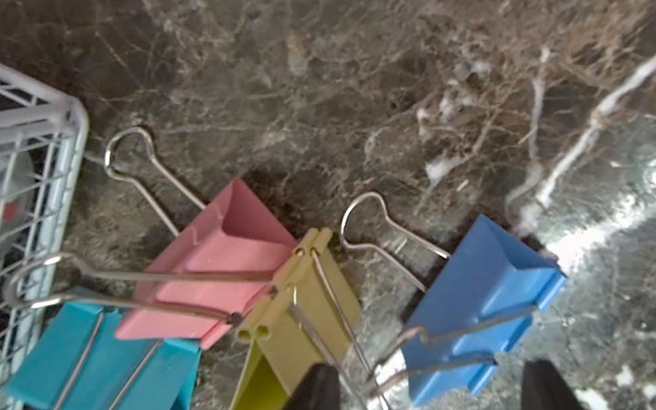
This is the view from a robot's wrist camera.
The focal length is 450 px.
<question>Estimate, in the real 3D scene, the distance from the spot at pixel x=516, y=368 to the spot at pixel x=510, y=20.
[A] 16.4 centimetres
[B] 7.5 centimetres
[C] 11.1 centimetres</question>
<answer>C</answer>
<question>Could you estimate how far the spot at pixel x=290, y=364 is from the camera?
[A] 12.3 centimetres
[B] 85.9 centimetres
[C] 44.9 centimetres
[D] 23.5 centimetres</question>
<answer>A</answer>
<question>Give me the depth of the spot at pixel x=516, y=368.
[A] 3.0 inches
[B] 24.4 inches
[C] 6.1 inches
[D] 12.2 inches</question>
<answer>C</answer>
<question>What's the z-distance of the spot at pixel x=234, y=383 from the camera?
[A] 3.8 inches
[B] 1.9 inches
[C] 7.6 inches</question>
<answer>C</answer>
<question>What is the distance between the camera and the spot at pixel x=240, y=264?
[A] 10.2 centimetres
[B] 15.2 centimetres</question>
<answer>B</answer>
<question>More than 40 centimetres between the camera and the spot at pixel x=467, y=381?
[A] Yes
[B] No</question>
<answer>B</answer>
